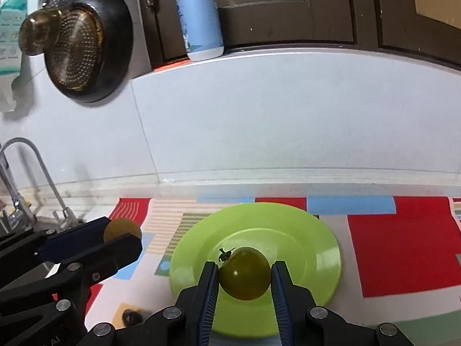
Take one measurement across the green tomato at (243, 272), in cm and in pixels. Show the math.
Physical span ~ 2.9 cm
Opposite edges: (243, 246), (245, 300)
Apparent span = sqrt((245 - 243)**2 + (300 - 246)**2) = 54 px
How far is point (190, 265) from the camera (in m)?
0.30
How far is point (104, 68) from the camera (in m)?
0.28
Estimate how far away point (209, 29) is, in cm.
27.3
